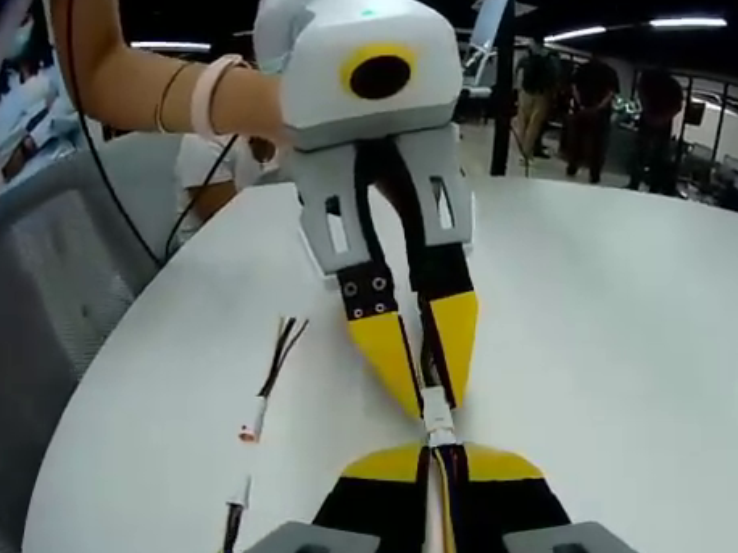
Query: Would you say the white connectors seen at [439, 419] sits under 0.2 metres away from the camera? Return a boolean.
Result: True
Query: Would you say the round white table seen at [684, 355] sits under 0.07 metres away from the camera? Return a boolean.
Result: False
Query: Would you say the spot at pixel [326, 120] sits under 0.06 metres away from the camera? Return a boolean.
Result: False
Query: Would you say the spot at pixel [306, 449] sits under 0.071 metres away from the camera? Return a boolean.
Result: False
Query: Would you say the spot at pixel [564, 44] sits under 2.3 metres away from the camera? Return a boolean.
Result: False
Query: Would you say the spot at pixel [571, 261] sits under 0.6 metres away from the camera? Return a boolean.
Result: True
